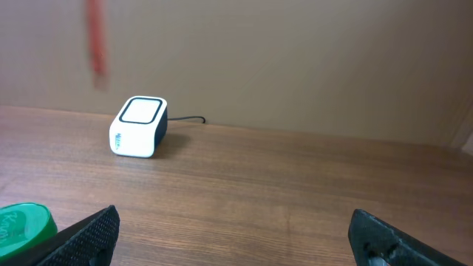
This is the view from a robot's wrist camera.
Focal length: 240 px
the green packet at (28, 226) vert. offset from the gripper's centerline, wrist cam: Down: 8.9 centimeters
depth of the green packet at (28, 226): 20.6 centimeters
end effector lateral offset to the green packet at (28, 226): Left: 17.9 centimeters
